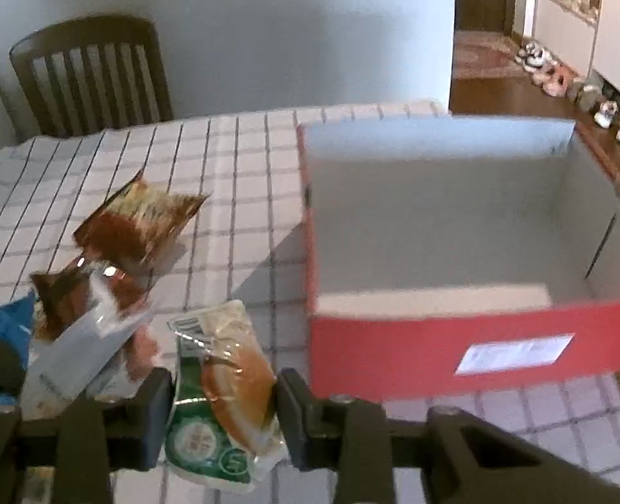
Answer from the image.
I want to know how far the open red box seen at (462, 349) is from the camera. Along the camera's viewing axis, the open red box seen at (462, 349) is 29.4 cm out.
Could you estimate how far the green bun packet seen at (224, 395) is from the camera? Relative to the camera, the green bun packet seen at (224, 395) sits at a depth of 12.4 cm.
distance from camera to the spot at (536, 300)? Relative to the camera, the spot at (536, 300) sits at a depth of 40.7 cm.
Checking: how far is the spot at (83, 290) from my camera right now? In camera coordinates, the spot at (83, 290) has a depth of 37.3 cm.
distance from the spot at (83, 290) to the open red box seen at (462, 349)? Measured in 3D, the distance from the spot at (83, 290) to the open red box seen at (462, 349) is 30.0 cm.
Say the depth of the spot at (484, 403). The spot at (484, 403) sits 34.2 cm from the camera.
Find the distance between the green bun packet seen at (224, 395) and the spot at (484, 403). The actual distance between the green bun packet seen at (224, 395) and the spot at (484, 403) is close to 28.0 cm.
